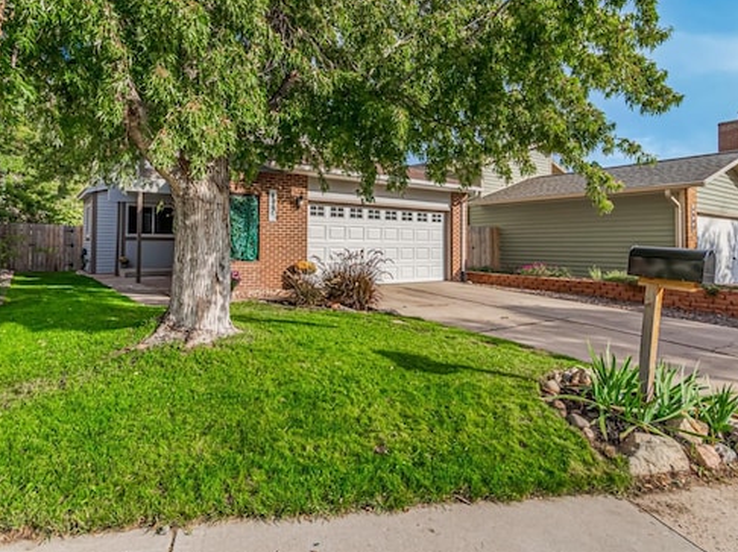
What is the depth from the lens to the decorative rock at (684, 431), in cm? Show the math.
Edge pixels: (666, 421), (706, 441)
Physical size across the view: about 33.9 cm
Size in the image = sqrt((706 - 666)^2 + (441 - 421)^2) = 45 px
Focal length: about 460 px
Distance = focal length * physical size / size in the image = 460 * 33.9 / 45 = 346.5 cm
